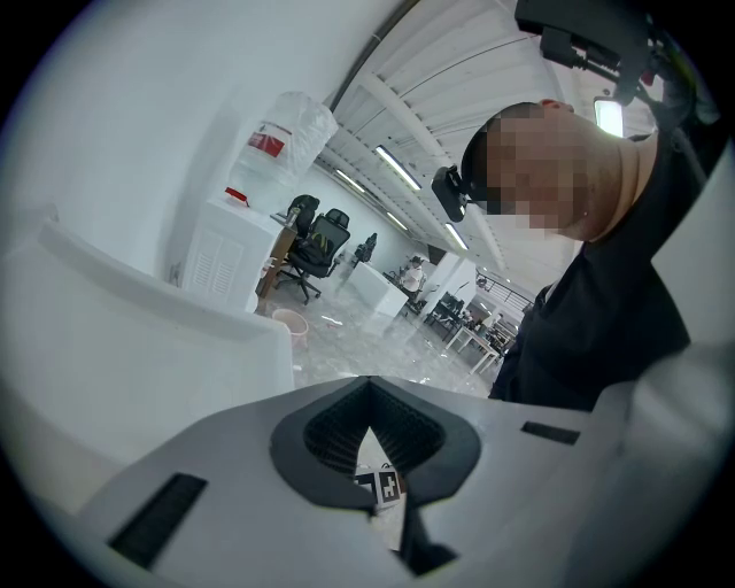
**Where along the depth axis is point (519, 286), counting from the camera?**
Roughly 398cm.

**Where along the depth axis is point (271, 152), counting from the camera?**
Roughly 43cm.

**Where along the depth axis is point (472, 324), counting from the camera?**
Roughly 440cm.

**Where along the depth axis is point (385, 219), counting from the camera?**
Roughly 513cm.

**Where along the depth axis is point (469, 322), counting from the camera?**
Roughly 445cm.

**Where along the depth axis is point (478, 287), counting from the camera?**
Roughly 491cm.

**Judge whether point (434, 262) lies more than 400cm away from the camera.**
yes

